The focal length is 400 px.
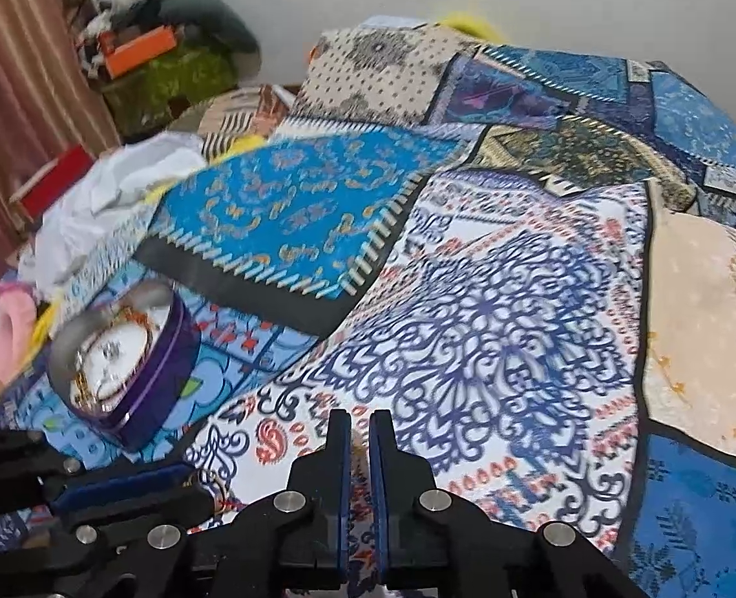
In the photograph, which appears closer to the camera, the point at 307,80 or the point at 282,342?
the point at 282,342

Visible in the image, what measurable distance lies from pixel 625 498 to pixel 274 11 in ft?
5.872

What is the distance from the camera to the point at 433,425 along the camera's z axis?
0.136 metres

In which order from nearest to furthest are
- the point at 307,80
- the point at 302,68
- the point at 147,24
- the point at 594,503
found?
the point at 594,503 < the point at 307,80 < the point at 147,24 < the point at 302,68

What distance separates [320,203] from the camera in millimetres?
288

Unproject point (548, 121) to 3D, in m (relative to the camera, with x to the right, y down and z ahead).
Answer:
(0.203, -0.201, 0.383)

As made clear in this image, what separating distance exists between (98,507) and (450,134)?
17.04 inches

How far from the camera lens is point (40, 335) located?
47.2cm

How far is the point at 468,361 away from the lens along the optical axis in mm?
148

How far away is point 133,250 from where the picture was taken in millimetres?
321

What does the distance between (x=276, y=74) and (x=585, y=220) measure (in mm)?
1738

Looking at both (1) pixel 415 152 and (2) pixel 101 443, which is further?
(1) pixel 415 152

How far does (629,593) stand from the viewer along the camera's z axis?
4.4 cm

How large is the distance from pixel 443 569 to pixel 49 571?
0.350 feet

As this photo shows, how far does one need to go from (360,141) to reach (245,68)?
5.190 ft

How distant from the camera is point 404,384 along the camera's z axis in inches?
5.75

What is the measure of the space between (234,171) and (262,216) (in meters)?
0.068

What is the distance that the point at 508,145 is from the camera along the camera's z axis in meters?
0.364

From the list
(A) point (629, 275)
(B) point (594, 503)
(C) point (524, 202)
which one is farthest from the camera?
(C) point (524, 202)

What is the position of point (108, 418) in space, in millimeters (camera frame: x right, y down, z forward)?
(-127, 57, 160)

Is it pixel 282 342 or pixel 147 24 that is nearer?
pixel 282 342

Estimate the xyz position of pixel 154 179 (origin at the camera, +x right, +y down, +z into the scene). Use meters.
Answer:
(-0.441, -0.257, 0.722)

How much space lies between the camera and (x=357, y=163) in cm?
34.3
